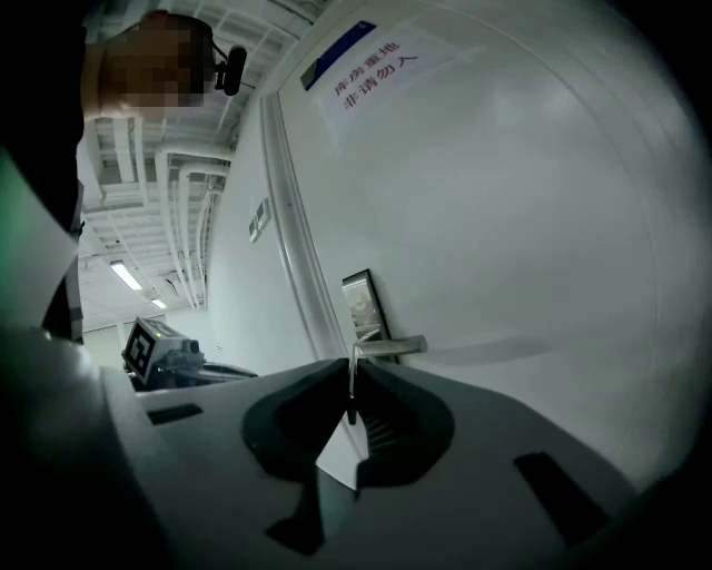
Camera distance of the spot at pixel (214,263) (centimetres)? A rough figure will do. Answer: 159
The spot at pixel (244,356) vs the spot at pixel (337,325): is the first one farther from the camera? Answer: Yes
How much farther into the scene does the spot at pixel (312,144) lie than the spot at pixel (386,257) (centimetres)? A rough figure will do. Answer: 8
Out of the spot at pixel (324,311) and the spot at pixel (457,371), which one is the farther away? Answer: spot at pixel (324,311)
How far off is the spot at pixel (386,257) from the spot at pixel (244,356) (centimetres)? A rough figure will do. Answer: 148
